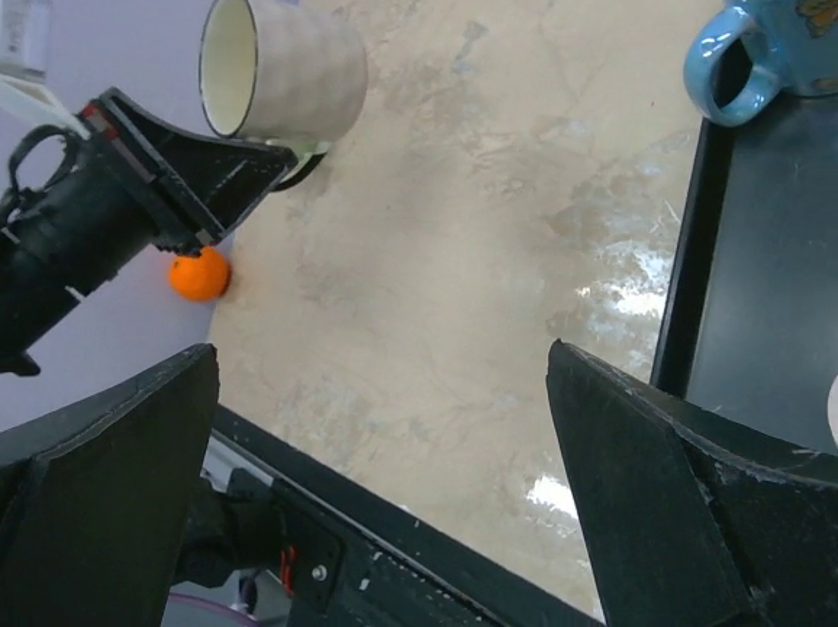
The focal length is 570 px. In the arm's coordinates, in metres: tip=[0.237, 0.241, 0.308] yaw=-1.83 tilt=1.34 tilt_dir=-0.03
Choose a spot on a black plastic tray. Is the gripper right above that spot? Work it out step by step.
Black plastic tray: pixel (748, 329)
Where the gripper would land: (718, 443)
Offset right in the image ≈ 0.030 m
Offset up in the image ≈ 0.065 m
Image right, in the arm's axes = (cos(yaw), sin(yaw)) = (cos(-1.83), sin(-1.83)) = (-0.256, -0.967)
Image up, in the arm's axes = (-sin(yaw), cos(yaw)) = (0.967, -0.256)
Move = offset right × image right + offset up × image up = 0.030 × (-0.256, -0.967) + 0.065 × (0.967, -0.256) = (0.055, -0.046) m
Goal = tip + move = (0.237, 0.241) + (0.055, -0.046) = (0.292, 0.195) m
Length of the move = √(0.055² + (-0.046)²) = 0.072 m
Lined up (within 0.02 m)? 0.072 ≥ 0.02, so no
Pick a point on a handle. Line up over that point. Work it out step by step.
Handle: pixel (732, 22)
Where the gripper would land: (718, 443)
Offset right in the image ≈ 0.076 m
Offset up in the image ≈ 0.200 m
Image right, in the arm's axes = (cos(yaw), sin(yaw)) = (cos(-1.83), sin(-1.83)) = (-0.256, -0.967)
Image up, in the arm's axes = (-sin(yaw), cos(yaw)) = (0.967, -0.256)
Move = offset right × image right + offset up × image up = 0.076 × (-0.256, -0.967) + 0.200 × (0.967, -0.256) = (0.174, -0.125) m
Goal = tip + move = (0.237, 0.241) + (0.174, -0.125) = (0.411, 0.116) m
Length of the move = √(0.174² + (-0.125)²) = 0.214 m
Already lined up (within 0.02 m)? 0.214 ≥ 0.02, so no
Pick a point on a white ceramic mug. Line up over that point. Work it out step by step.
White ceramic mug: pixel (281, 65)
Where the gripper would land: (718, 443)
Offset right in the image ≈ -0.120 m
Offset up in the image ≈ 0.201 m
Image right, in the arm's axes = (cos(yaw), sin(yaw)) = (cos(-1.83), sin(-1.83)) = (-0.256, -0.967)
Image up, in the arm's axes = (-sin(yaw), cos(yaw)) = (0.967, -0.256)
Move = offset right × image right + offset up × image up = -0.120 × (-0.256, -0.967) + 0.201 × (0.967, -0.256) = (0.225, 0.065) m
Goal = tip + move = (0.237, 0.241) + (0.225, 0.065) = (0.462, 0.306) m
Length of the move = √(0.225² + 0.065²) = 0.234 m
Already lined up (within 0.02 m)? 0.234 ≥ 0.02, so no
